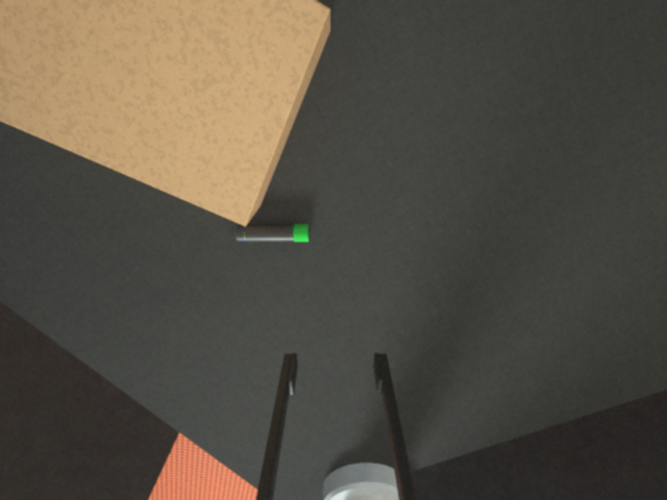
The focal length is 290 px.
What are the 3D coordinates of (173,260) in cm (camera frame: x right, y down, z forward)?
(-10.7, 0.7, 19.6)

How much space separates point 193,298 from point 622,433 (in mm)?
575

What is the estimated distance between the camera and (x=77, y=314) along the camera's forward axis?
0.21 m

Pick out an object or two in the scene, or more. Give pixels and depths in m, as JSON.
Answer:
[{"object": "battery", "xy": [272, 233], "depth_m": 0.176}, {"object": "box", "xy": [165, 88], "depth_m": 0.120}]

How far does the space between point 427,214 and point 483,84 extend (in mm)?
72

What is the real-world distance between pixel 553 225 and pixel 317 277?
0.16m

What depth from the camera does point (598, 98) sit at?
0.15 m

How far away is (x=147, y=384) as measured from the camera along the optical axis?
24.9 cm

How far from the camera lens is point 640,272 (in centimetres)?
20.2

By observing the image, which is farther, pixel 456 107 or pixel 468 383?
pixel 468 383

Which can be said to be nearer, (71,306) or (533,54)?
(533,54)

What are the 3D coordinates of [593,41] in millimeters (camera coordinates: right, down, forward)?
(127, -102, 143)

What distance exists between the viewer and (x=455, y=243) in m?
0.19

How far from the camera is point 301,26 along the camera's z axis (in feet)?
0.36

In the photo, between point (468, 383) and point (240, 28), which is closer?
point (240, 28)

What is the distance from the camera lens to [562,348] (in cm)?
23.3

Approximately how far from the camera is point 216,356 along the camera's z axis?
0.23 metres

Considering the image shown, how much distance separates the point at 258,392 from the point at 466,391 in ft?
0.59
